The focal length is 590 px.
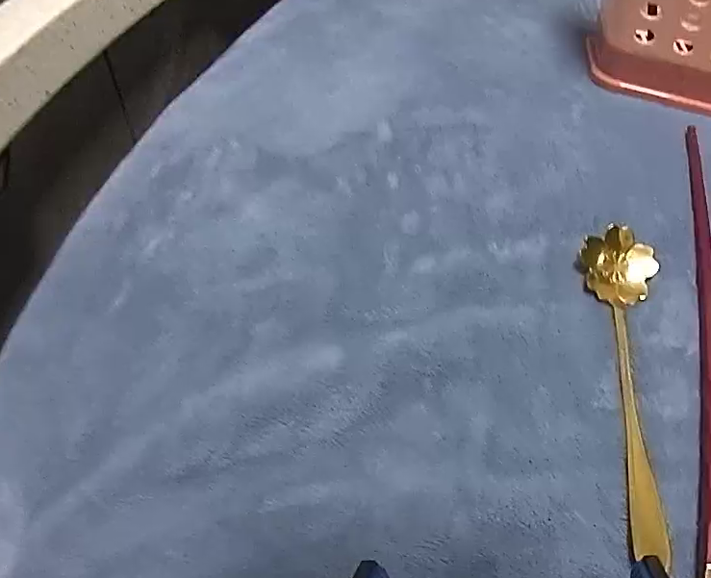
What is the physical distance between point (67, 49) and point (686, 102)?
32.7cm

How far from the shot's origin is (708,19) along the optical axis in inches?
8.67

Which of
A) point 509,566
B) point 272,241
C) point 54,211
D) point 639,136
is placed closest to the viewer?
point 509,566

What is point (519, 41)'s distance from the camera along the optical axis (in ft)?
1.00

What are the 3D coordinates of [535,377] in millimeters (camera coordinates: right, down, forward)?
(54, 26, 171)

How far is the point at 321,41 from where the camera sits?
0.32 metres

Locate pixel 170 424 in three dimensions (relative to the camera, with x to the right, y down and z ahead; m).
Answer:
(-0.060, 0.039, 0.178)

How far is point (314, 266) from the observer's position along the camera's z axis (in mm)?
210

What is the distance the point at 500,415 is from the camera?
0.16 meters

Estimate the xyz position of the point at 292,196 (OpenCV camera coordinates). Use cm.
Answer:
(-2.6, -3.7, 23.6)

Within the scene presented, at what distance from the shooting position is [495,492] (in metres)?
0.15

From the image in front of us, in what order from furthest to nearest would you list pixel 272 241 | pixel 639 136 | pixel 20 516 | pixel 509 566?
1. pixel 639 136
2. pixel 272 241
3. pixel 20 516
4. pixel 509 566

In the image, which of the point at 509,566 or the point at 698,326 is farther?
the point at 698,326

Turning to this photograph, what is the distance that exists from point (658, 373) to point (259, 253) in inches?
5.72

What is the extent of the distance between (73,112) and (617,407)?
0.33 metres

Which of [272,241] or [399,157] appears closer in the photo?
[272,241]

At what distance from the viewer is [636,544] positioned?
5.24 inches

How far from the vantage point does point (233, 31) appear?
472mm

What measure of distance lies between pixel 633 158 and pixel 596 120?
0.098 ft

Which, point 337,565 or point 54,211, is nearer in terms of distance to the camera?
point 337,565

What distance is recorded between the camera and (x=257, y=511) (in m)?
0.16

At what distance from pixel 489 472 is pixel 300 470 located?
54mm

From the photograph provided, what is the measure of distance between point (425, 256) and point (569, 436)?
81 millimetres
